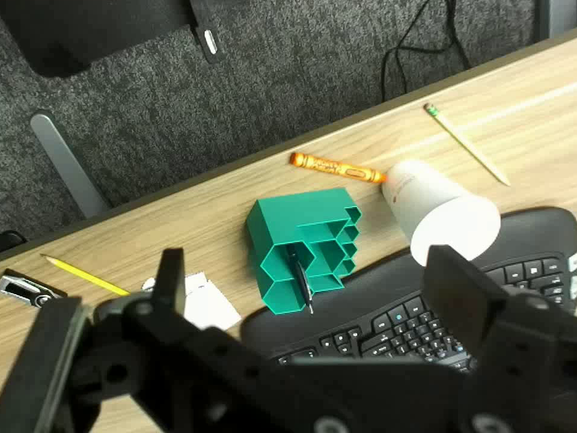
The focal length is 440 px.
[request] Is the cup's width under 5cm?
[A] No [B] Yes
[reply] A
